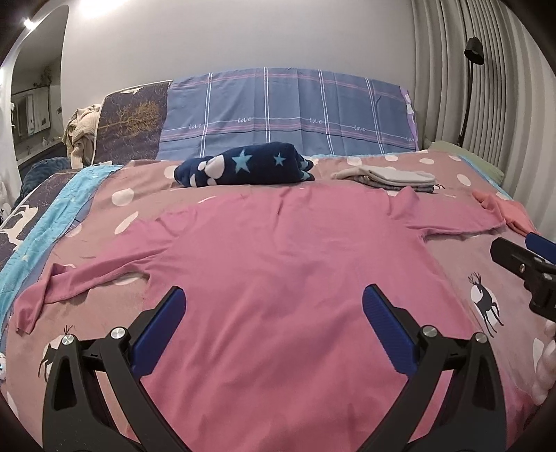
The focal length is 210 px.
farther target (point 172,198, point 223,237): Point 172,198
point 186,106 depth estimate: 92.2 cm
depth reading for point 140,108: 87.4 cm
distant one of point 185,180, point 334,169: Point 334,169
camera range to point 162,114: 90.6 cm
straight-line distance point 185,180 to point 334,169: 54.9 cm
